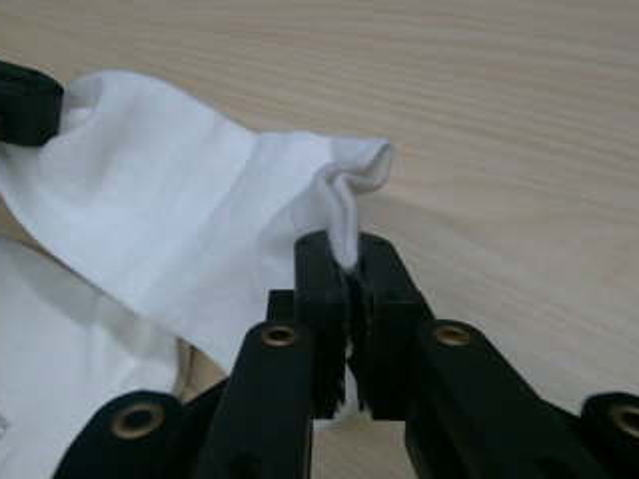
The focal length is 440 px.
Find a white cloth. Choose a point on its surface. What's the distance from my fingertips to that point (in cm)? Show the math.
Where the fingertips would meet: at (335, 264), depth ≈ 11.2 cm
White cloth: at (170, 200), depth ≈ 17.5 cm
Forward = object depth − fingertip depth = 17.5 − 11.2 = 6.3 cm
Right of the fingertips ≈ -6.1 cm
Down from the fingertips ≈ -2.2 cm
Straight-line distance = √(forward² + right² + down²) = √(6.3² + (-6.1)² + (-2.2)²) = 9.0 cm
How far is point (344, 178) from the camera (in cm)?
11.5
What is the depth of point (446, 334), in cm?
7.2
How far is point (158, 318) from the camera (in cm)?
16.2
